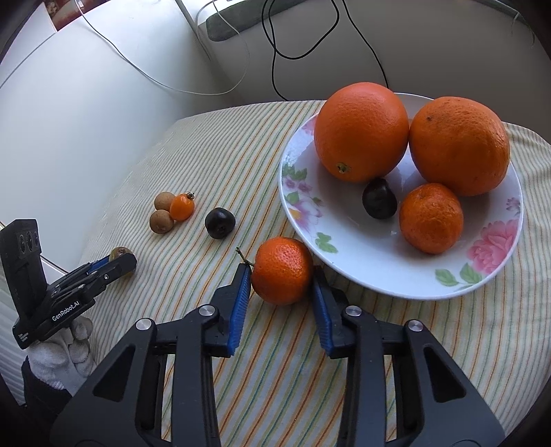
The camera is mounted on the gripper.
> If I stand where the camera is, which way do I move my hand to go from the dark plum to the mandarin seen at (282,270), right or left? Return JSON.
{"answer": "left"}
> If a depth image from this camera shows near things brighter, would the small orange fruit seen at (182,206) appear darker than the mandarin seen at (282,270)? Return JSON.
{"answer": "yes"}
> Between the dark plum and the mandarin seen at (282,270), which has the smaller pixel column number, counting from the image's left edge: the mandarin seen at (282,270) or the dark plum? Return JSON.
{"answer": "the mandarin"}
